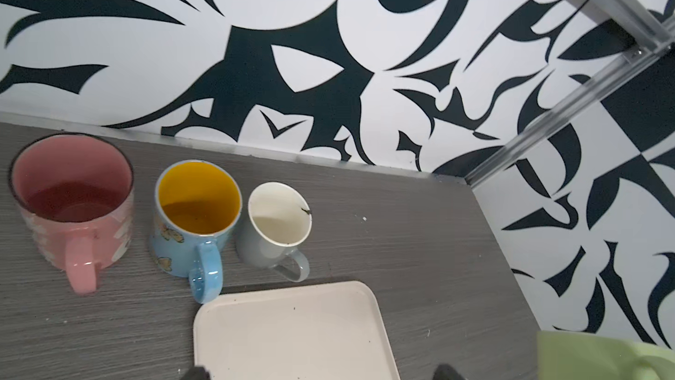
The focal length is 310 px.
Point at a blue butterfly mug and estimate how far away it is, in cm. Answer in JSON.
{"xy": [196, 198], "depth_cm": 35.9}
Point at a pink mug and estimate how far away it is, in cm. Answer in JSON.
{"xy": [70, 176], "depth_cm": 30.4}
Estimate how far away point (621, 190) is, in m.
0.624
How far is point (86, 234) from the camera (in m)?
0.257
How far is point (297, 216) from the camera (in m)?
0.391
